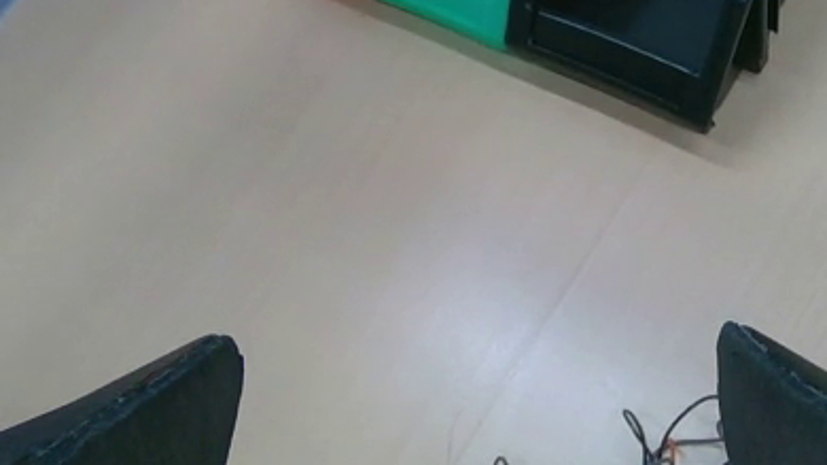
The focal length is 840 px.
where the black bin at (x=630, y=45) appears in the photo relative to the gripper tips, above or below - above
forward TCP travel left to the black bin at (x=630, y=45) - 24.1 centimeters
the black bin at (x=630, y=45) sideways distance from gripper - right: 6.6 centimeters
